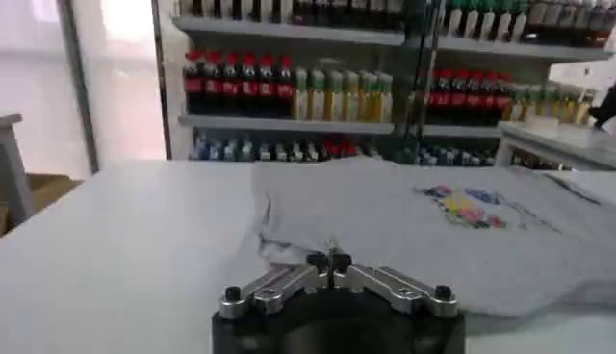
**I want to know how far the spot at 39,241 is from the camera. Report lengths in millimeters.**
Depth: 321 millimeters.

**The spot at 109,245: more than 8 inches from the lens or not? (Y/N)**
Y

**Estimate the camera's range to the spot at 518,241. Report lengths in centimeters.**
38.9 centimeters from the camera.

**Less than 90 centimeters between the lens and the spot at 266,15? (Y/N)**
N

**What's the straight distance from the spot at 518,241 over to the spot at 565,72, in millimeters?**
1795 millimeters

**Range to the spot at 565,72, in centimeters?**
Roughly 165.8 centimeters from the viewpoint.

